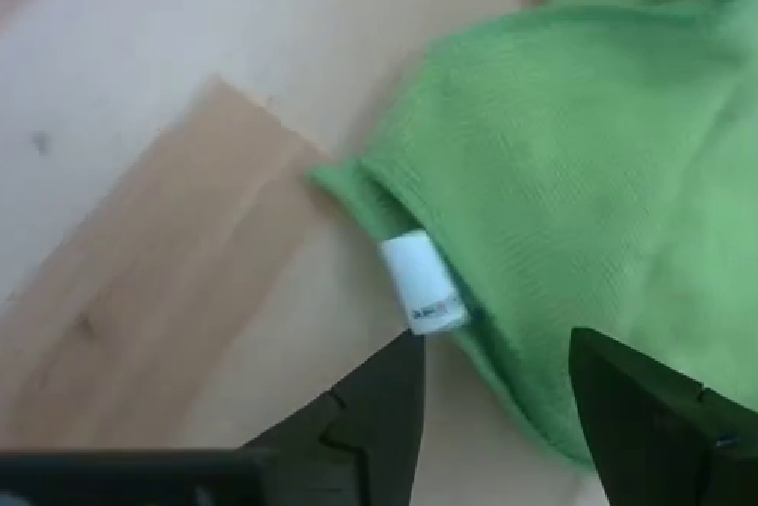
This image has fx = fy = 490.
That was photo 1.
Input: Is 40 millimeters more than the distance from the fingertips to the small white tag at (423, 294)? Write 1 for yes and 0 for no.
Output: 1
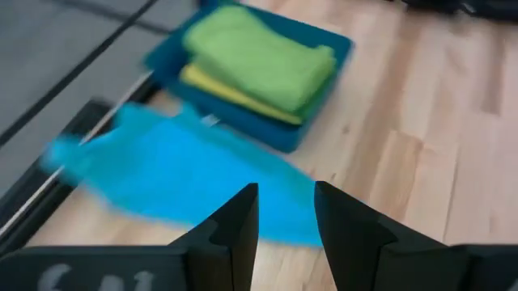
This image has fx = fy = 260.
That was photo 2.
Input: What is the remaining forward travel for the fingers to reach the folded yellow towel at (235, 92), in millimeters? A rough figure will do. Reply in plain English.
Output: 298 millimeters.
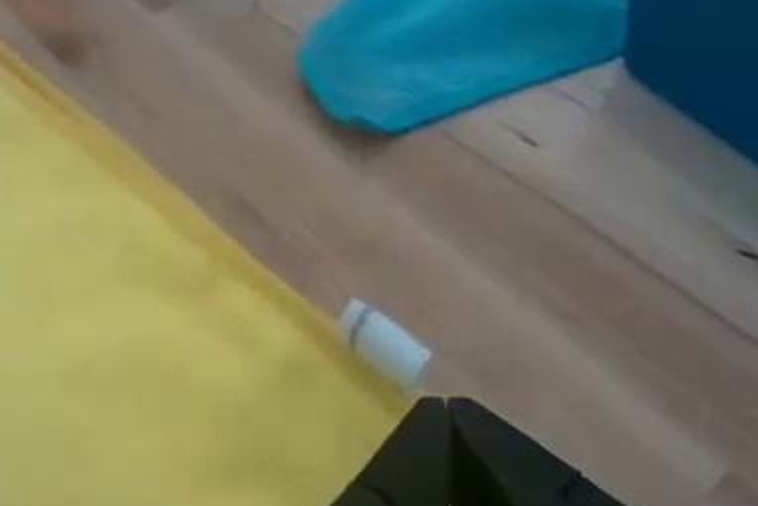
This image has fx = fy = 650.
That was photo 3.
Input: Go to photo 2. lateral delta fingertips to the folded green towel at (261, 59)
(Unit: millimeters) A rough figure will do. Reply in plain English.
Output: Just about 12 millimeters to the left.
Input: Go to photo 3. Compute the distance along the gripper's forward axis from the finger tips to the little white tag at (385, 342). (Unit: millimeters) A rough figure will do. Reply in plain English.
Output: 46 millimeters ahead.
